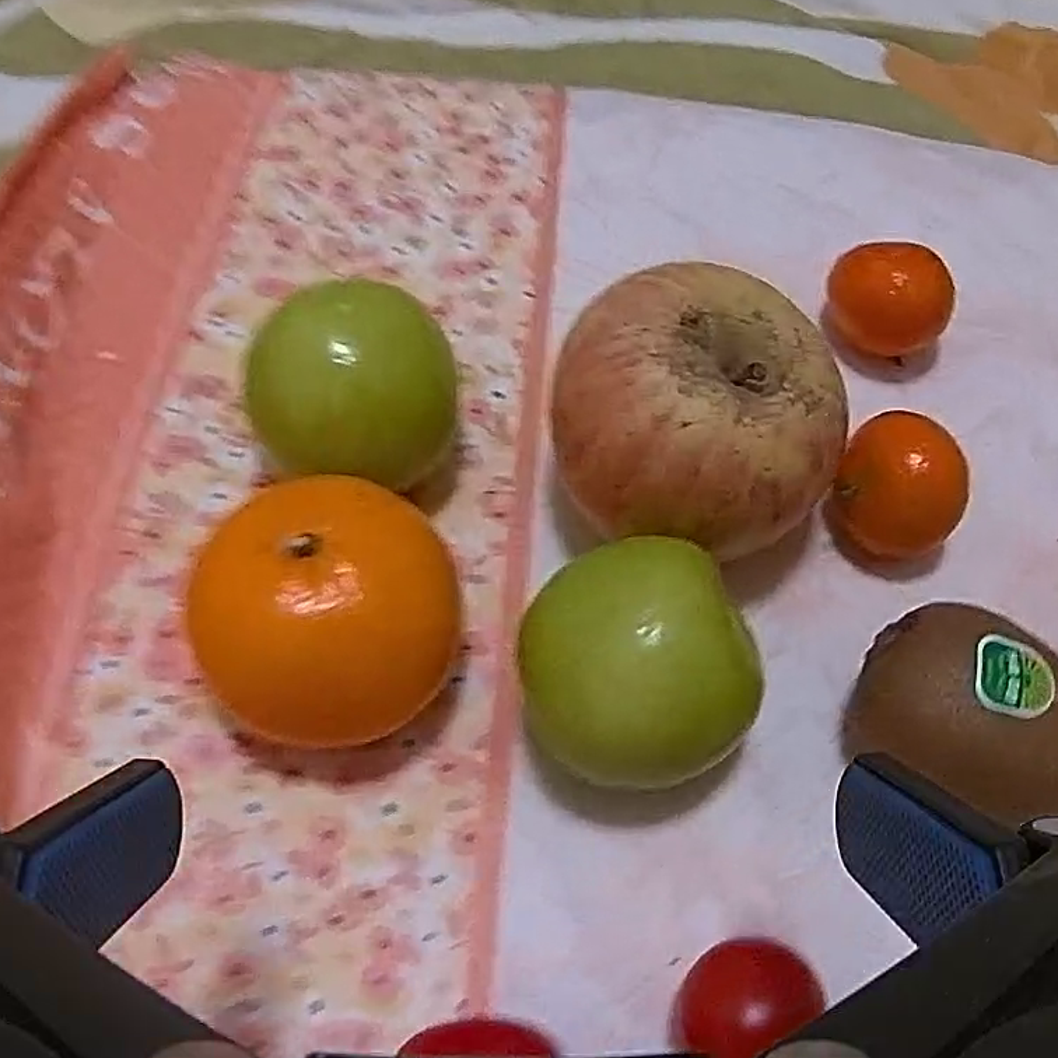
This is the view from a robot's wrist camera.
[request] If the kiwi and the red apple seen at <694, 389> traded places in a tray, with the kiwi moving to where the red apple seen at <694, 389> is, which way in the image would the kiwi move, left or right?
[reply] Left.
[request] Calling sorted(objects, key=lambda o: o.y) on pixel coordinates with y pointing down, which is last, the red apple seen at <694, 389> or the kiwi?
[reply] The kiwi.
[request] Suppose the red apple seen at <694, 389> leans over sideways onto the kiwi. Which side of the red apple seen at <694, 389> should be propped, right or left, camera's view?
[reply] Right.
